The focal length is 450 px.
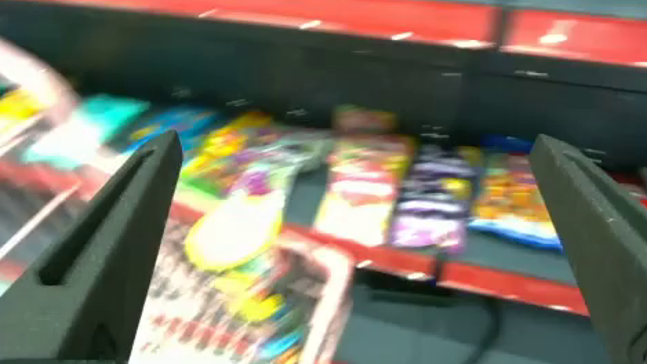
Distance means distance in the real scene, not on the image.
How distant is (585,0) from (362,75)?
474 millimetres

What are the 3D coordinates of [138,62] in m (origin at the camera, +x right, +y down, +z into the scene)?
(-0.419, -0.271, 1.008)

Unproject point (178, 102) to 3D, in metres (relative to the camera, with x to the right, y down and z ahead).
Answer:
(-0.330, -0.181, 1.020)

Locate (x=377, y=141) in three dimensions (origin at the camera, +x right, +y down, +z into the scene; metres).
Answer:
(0.109, -0.081, 0.898)

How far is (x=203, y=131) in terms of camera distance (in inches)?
36.44

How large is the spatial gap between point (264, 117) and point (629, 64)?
27.26 inches

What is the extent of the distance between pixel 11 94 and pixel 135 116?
31.3 cm

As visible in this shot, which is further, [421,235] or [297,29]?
[421,235]

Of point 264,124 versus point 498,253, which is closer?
point 498,253

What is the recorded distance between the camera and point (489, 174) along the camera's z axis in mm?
792

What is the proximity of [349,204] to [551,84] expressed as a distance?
0.410m

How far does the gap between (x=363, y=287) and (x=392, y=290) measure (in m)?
0.068

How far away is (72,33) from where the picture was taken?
1.006 meters

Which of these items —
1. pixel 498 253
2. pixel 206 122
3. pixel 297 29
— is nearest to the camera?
pixel 297 29

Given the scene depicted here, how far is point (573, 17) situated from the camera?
0.416 m

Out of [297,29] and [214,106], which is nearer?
[297,29]

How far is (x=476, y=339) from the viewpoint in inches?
39.45

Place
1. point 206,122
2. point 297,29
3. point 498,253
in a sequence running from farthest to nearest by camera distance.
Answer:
point 206,122 → point 498,253 → point 297,29

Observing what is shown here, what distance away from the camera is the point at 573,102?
0.787 m

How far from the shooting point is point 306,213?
2.580 ft

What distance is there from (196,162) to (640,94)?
2.595 ft

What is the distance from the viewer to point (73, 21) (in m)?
0.968

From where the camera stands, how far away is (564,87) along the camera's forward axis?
2.534ft
